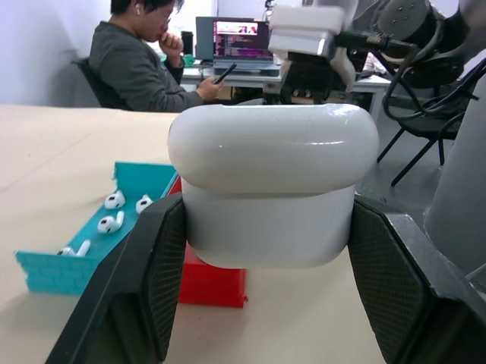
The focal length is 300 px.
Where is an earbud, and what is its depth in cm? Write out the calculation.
Position in the image: (108, 225)
Edges: (97, 229), (123, 219)
Span in the image = √((123 − 97)² + (229 − 219)²) = 28 px
Actual span ≈ 2.5 cm
Depth = focal length × actual span / span in the image = 300 × 2.5 / 28 = 26.8 cm
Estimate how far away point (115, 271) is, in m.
0.063
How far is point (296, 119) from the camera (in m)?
0.074
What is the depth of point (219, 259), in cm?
9.1
